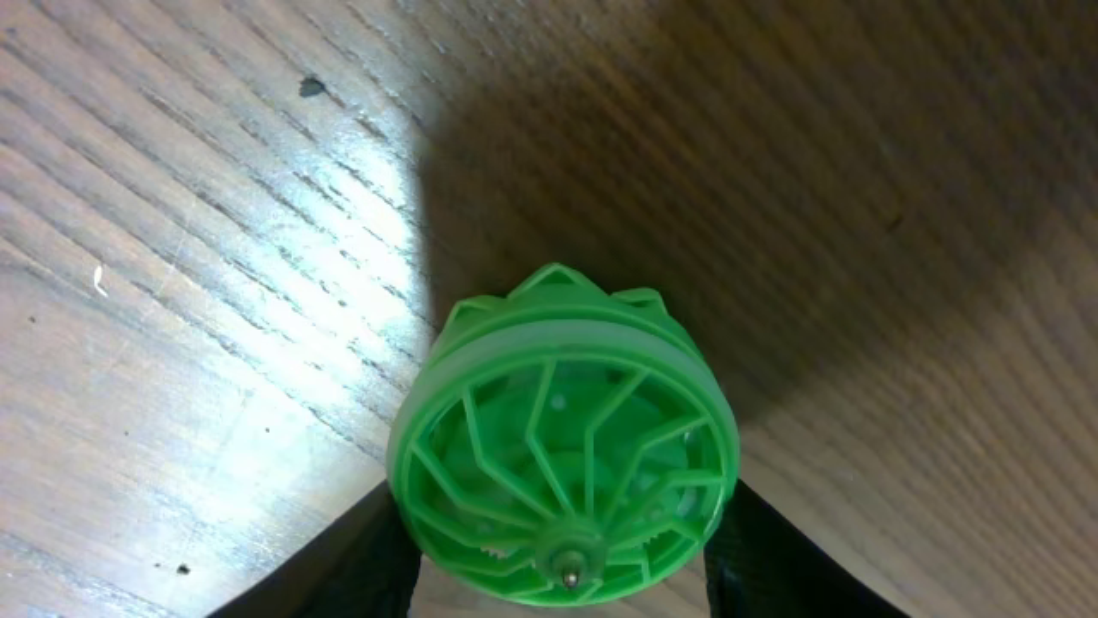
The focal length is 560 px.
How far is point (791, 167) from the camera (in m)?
0.084
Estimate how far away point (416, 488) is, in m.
0.081
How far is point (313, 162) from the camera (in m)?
0.083
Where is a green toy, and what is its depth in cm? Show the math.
Location: (563, 455)
Opposite edges: (400, 508), (714, 378)
Span in the image = sqrt((714 - 400)^2 + (508 - 378)^2) = 340 px
True span ≈ 4.9 cm
Depth = focal length * true span / span in the image = 560 * 4.9 / 340 = 8.1 cm
